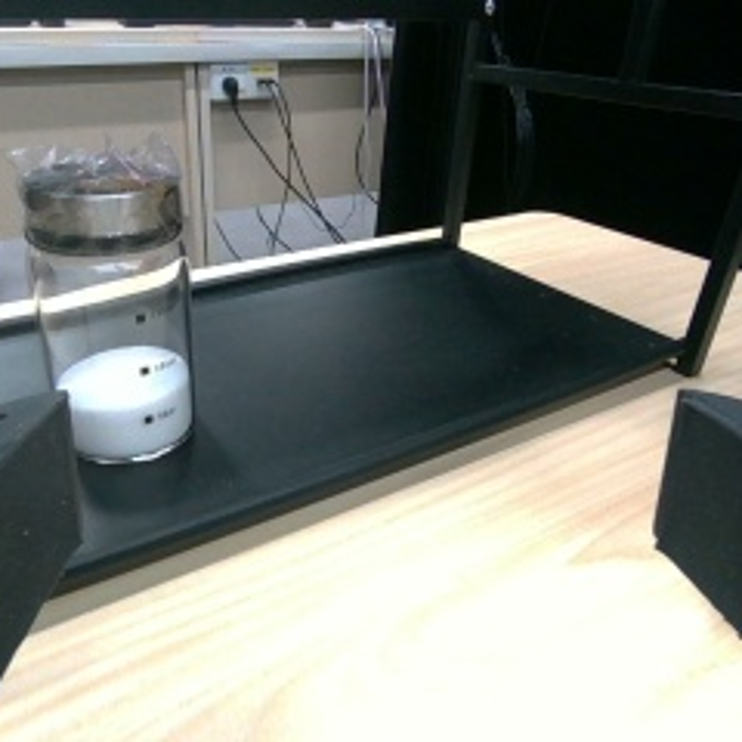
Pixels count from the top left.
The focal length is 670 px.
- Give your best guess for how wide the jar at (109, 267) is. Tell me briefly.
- It measures about 2.1 inches.
